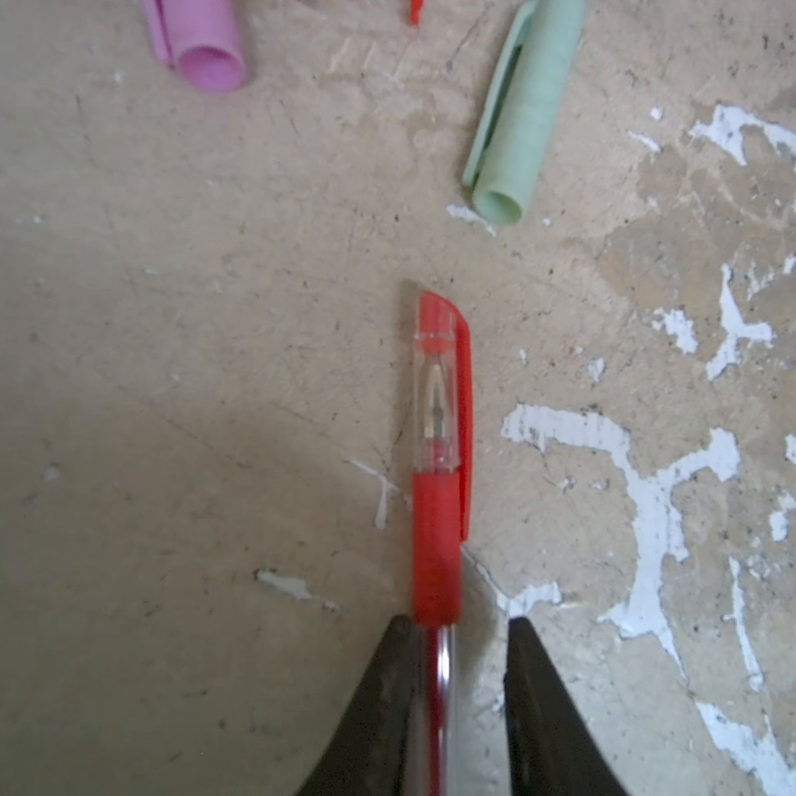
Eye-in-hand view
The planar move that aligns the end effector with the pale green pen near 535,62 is 0.7 in right and 4.2 in up.
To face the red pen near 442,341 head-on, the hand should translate 0.2 in left and 2.1 in up.
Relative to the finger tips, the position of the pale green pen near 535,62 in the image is higher.
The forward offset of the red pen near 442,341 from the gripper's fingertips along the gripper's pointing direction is 1.3 in.
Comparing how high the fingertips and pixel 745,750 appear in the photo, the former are higher.
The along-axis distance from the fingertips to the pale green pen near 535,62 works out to 2.6 in.
